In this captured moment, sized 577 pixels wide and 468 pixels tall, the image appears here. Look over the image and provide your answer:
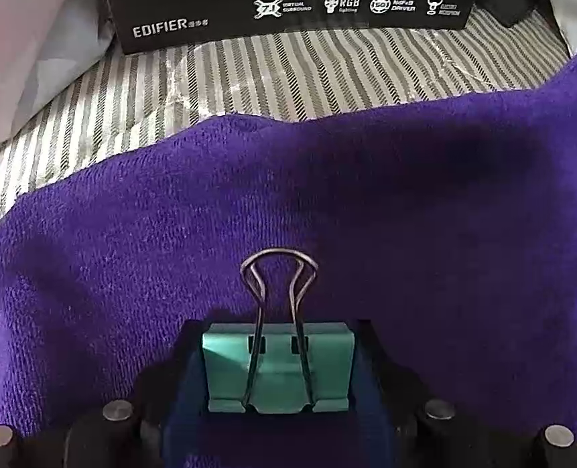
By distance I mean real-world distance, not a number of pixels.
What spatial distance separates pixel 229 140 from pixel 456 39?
181mm

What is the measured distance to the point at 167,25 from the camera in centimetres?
18.7

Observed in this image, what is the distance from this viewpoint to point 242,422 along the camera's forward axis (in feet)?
0.371

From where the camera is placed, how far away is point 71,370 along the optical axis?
101 millimetres

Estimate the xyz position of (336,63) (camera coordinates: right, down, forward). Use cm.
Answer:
(2.5, -8.6, 19.6)

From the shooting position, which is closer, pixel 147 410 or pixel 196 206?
pixel 147 410

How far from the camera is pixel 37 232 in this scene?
108 millimetres

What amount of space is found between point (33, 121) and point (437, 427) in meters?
0.214

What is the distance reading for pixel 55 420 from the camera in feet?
0.291

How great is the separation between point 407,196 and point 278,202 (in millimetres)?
48

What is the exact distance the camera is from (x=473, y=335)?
128 mm

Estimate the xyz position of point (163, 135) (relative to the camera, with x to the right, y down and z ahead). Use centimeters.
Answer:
(-5.5, -4.4, 17.3)

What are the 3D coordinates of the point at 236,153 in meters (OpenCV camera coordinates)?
(-0.016, -0.024, 0.121)

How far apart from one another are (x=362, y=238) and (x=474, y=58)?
0.152 m

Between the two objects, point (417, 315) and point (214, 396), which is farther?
point (417, 315)

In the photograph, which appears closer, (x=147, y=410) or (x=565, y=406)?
(x=147, y=410)

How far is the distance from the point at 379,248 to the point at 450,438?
0.082 meters

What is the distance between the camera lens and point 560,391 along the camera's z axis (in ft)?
0.383

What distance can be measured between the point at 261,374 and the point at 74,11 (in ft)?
0.606

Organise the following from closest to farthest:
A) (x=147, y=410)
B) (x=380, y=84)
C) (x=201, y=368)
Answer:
(x=147, y=410), (x=201, y=368), (x=380, y=84)

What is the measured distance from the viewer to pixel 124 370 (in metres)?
0.115

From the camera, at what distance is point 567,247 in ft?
0.473

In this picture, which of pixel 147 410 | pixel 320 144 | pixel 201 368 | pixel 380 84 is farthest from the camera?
pixel 380 84
